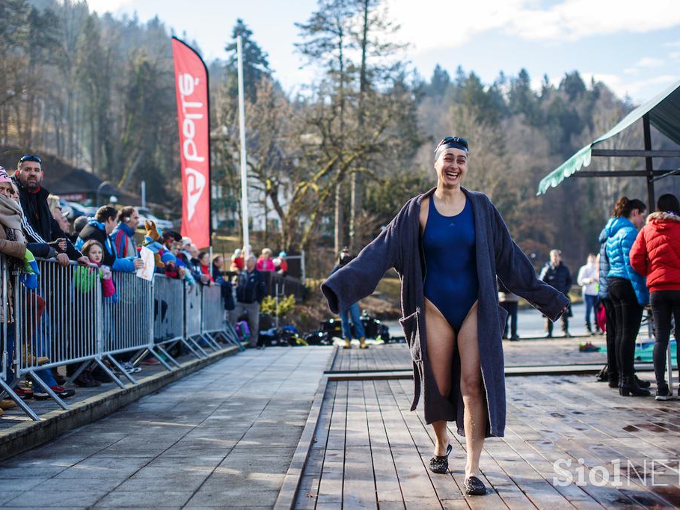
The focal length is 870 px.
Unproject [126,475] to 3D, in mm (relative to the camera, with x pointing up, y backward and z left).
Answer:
(-1347, -5316, 1308)

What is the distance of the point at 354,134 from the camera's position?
38565 millimetres

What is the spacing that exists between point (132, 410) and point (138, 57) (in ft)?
231

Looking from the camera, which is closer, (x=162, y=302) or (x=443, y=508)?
(x=443, y=508)

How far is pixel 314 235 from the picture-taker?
40.6m

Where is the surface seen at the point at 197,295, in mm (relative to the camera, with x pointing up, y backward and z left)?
(-691, -15016, 2454)

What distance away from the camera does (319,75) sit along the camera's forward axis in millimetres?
41653

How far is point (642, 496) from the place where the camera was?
14.4 feet

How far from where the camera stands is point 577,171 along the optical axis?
10688 millimetres

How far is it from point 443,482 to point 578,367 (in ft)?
23.4

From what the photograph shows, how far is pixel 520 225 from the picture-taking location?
74.2m

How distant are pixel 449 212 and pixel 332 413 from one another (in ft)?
11.3

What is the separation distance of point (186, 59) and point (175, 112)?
179ft

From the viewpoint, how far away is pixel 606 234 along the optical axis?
926cm

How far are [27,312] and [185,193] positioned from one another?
1193cm

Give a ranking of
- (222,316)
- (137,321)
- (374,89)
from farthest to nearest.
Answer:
(374,89) → (222,316) → (137,321)

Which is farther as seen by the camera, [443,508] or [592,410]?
[592,410]

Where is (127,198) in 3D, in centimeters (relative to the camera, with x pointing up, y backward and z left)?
(450, -6932, 1694)

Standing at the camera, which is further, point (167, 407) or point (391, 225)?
point (167, 407)

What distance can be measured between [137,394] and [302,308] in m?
22.6

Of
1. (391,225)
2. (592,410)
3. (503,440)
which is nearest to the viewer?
(391,225)

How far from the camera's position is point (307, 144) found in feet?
131

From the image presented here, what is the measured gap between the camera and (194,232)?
61.7 feet
